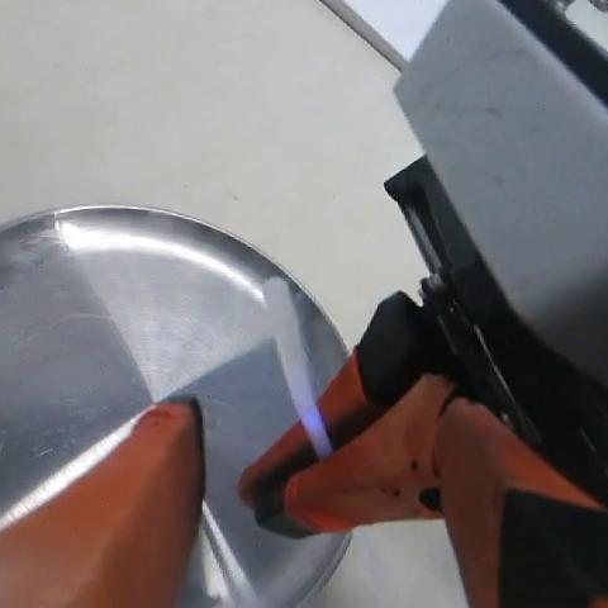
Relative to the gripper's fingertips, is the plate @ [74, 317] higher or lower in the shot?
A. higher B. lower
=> A.
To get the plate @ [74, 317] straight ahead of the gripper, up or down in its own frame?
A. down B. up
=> A.
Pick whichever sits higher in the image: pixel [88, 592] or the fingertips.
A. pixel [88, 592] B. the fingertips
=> B.
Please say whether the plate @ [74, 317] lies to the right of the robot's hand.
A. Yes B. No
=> B.
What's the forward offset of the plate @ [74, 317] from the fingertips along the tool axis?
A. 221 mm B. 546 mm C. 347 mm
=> A.
